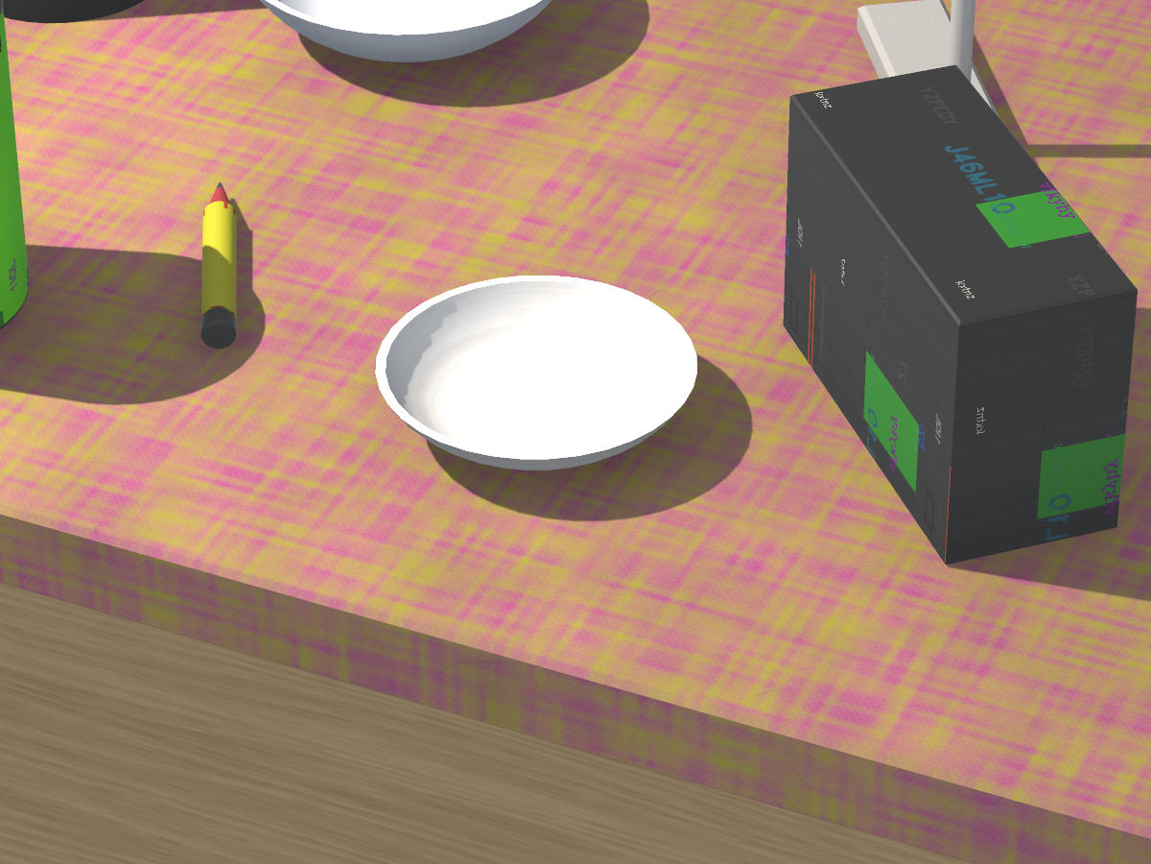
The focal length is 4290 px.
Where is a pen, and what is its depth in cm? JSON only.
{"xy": [219, 272], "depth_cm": 134.0}
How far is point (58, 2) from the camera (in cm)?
148.1
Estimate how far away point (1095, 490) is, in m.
1.236
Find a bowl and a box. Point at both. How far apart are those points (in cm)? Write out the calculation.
Bowl: pixel (536, 371), depth ≈ 130.7 cm
Box: pixel (957, 313), depth ≈ 118.8 cm
Offset across the image ≈ 11.9 cm
Depth offset = 130.7 - 118.8 = 11.9 cm
Total distance = √(offset across the image² + depth offset²) = √(11.9² + 11.9²) = 16.8 cm
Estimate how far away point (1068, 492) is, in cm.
123.3
